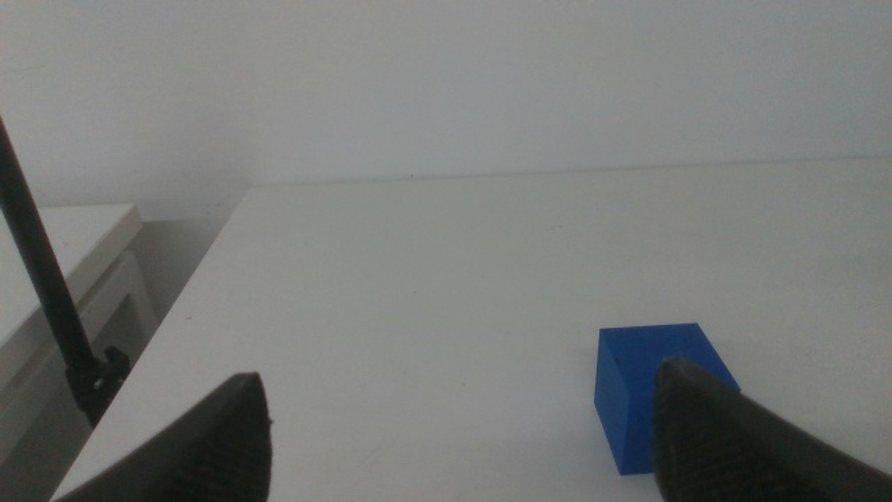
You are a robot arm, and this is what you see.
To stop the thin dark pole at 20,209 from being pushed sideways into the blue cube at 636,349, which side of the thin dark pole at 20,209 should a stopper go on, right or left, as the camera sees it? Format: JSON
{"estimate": "right"}
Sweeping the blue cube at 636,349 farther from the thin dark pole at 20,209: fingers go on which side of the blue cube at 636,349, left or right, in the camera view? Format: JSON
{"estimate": "left"}
